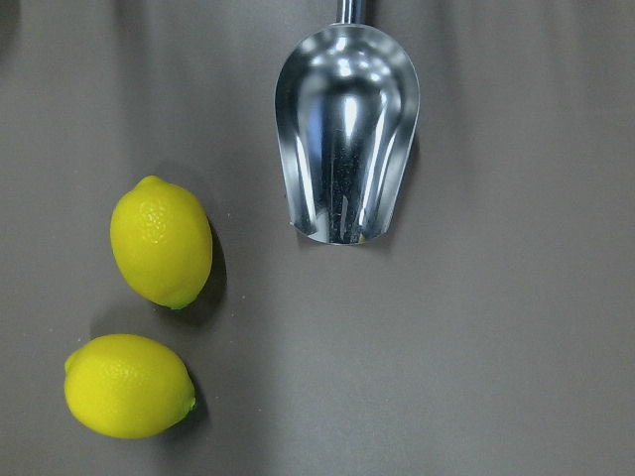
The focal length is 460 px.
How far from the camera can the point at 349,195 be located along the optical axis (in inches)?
12.98

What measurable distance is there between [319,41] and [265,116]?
75 mm

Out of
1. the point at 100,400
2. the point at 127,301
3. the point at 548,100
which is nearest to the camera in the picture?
the point at 100,400

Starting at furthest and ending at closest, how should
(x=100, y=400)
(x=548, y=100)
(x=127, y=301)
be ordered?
(x=127, y=301), (x=548, y=100), (x=100, y=400)

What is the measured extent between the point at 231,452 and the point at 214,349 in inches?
3.23

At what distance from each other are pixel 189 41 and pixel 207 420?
0.974 feet

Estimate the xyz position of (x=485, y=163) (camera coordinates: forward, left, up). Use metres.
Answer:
(0.344, -0.125, 0.055)

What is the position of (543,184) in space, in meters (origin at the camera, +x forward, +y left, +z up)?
(0.342, -0.167, 0.038)

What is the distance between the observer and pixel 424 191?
0.348 meters

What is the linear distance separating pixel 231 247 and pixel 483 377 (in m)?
0.216

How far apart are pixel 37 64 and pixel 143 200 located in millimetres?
169

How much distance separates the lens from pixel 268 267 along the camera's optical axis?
0.355 m

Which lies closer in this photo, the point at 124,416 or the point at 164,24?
the point at 124,416

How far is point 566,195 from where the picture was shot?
1.120 ft

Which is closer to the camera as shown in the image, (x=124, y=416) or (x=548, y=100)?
(x=124, y=416)

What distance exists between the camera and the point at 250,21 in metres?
0.352

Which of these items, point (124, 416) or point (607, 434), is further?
point (607, 434)

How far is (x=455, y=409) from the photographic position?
1.146 ft

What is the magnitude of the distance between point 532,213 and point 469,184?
51mm

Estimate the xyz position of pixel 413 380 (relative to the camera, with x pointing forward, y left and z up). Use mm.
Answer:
(351, -72, -110)

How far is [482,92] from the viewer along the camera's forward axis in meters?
0.343

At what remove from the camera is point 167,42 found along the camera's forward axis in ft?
1.170

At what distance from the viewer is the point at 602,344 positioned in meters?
0.342
